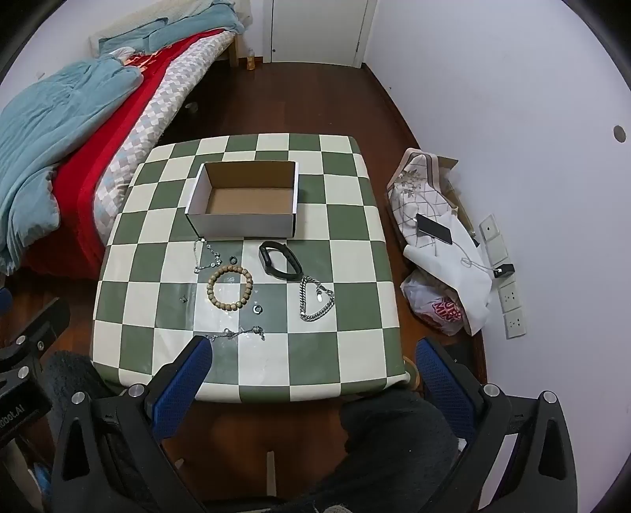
pixel (361, 111) further from lens than pixel (324, 236)
True or false? True
What's the distance from my viewpoint to pixel (297, 423)? Its depth is about 68.1 cm.
distance from camera to pixel (132, 257)? Around 37.8 cm.
what's the real distance pixel (137, 115) to pixel (132, 257) roughly 55.6 cm
Does pixel (137, 115) sit beyond the 40 cm mark from the camera? True or false? True
Could you estimate how far pixel (446, 173) is from the camera? It's about 84.5 cm away.
Depth to pixel (177, 246), please. Maybe 39.8 cm.
